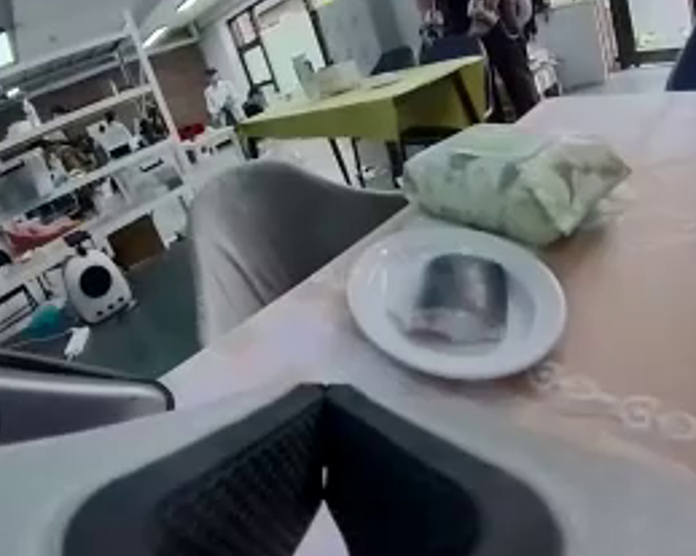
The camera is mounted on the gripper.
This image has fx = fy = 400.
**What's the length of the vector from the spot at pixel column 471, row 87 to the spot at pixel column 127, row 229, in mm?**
Estimated: 2471 mm.

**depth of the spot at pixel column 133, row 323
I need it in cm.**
198.2 cm, roughly.

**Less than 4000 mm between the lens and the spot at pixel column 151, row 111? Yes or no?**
Yes

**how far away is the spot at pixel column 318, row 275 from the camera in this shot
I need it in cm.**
About 35.2 cm.

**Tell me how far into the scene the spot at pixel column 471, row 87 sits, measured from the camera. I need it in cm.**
Its depth is about 151.1 cm.

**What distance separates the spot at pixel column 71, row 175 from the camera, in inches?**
Looks like 88.3 in.

